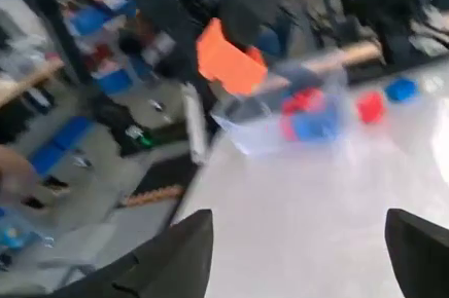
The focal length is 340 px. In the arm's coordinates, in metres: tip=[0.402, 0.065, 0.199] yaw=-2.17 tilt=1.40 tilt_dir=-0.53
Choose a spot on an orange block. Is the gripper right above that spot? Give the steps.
Orange block: pixel (230, 56)
Where the gripper would land: below the picture
Offset right in the picture: about -0.015 m
Offset up in the picture: about 0.106 m
Picture right, in the arm's axes = (cos(yaw), sin(yaw)) = (cos(-2.17), sin(-2.17)) = (-0.564, -0.826)
Picture up, in the arm's axes = (-sin(yaw), cos(yaw)) = (0.826, -0.564)
Move = offset right * picture right + offset up * picture up = -0.015 * (-0.564, -0.826) + 0.106 * (0.826, -0.564) = (0.096, -0.047) m
Goal = tip + move = (0.402, 0.065) + (0.096, -0.047) = (0.498, 0.018) m
Length of the move = sqrt(0.096^2 + (-0.047)^2) = 0.107 m
Lined up (within 0.02 m)? 0.107 >= 0.02, so no
